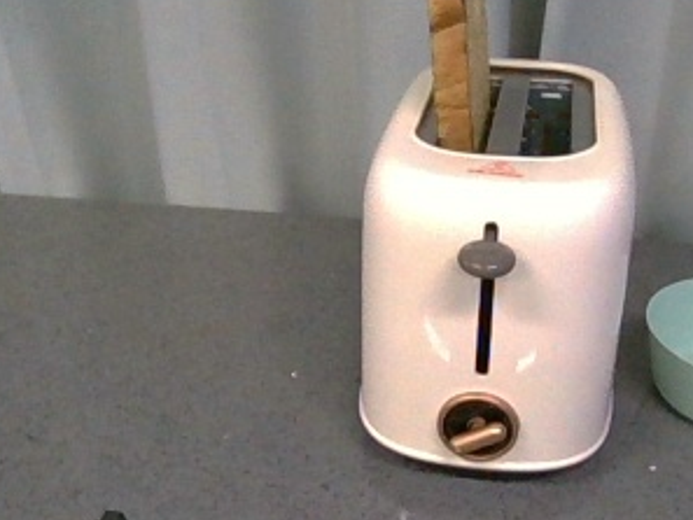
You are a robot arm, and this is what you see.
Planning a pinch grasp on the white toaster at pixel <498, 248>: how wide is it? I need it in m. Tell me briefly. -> The span of the white toaster at pixel <498, 248> from edge to edge is 0.122m.
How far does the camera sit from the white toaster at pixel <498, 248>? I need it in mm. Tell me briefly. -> Along the camera's viewing axis, the white toaster at pixel <498, 248> is 387mm out.
